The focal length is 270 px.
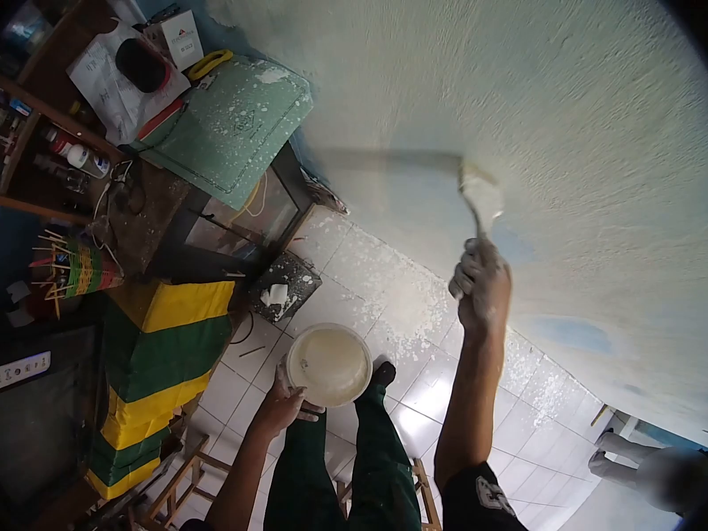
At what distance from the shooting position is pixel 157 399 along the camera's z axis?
0.516 metres

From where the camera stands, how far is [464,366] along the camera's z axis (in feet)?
0.969

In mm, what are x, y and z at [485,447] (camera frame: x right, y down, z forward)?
(182, 242, 275)

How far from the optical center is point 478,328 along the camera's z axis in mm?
270

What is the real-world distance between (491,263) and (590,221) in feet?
0.596

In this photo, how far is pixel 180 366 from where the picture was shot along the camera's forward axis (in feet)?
1.864

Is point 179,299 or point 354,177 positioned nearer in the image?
point 179,299

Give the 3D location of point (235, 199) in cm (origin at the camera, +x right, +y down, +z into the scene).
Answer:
(-16.9, -9.6, 35.8)

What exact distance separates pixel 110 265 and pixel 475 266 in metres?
0.553

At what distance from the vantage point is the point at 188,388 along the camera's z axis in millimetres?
645

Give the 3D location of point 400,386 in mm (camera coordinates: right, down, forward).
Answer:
(203, 513, 1069)

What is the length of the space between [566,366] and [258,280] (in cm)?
155.1

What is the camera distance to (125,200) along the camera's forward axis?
0.316m

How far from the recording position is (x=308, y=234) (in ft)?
3.597

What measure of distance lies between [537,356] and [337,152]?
1291mm

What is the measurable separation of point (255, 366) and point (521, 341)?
1.225 meters

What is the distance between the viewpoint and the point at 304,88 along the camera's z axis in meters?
0.359

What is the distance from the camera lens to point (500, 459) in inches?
41.53

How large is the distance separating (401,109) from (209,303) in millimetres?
590

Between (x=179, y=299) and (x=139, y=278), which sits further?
(x=179, y=299)
